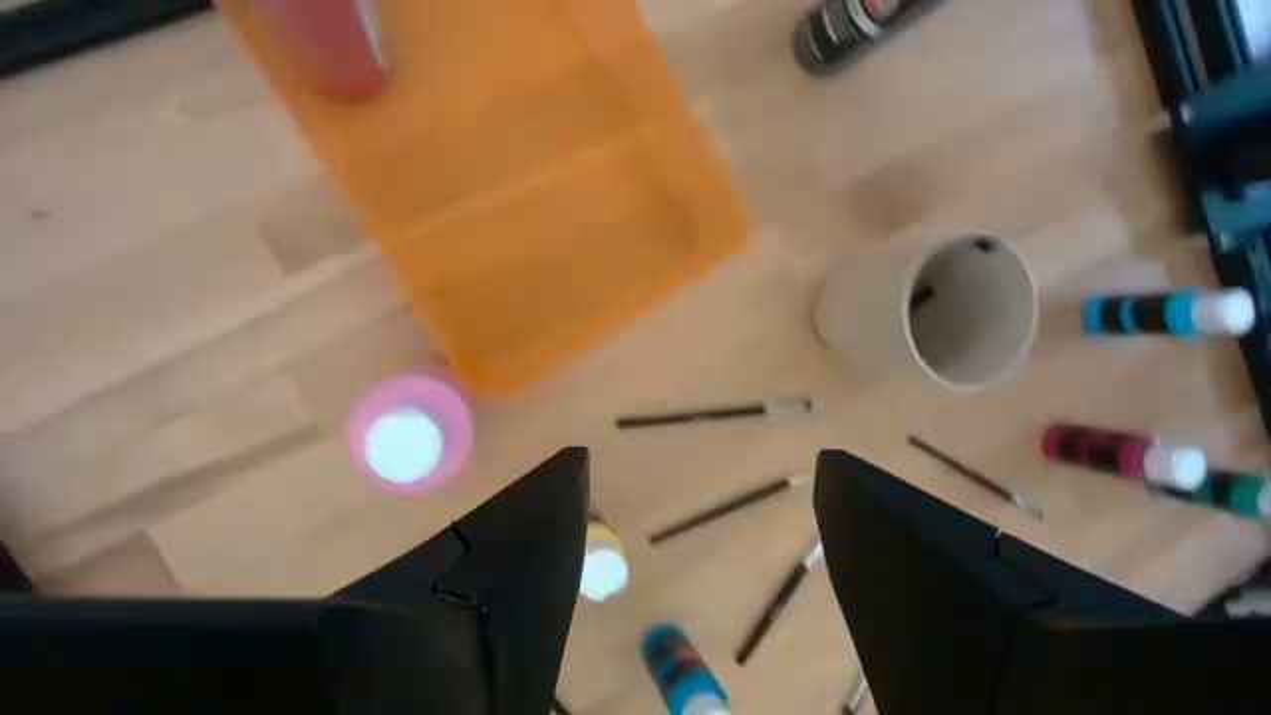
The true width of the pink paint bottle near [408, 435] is 4.9 cm.
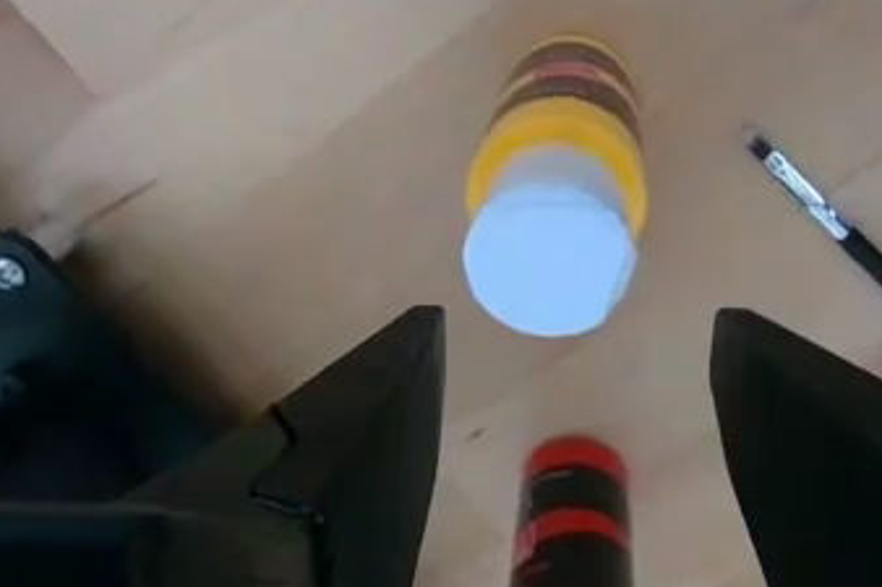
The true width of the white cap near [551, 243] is 2.6 cm.
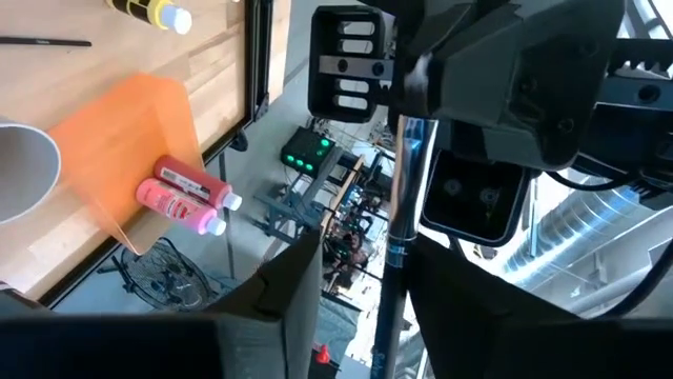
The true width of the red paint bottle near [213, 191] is 4.7 cm.
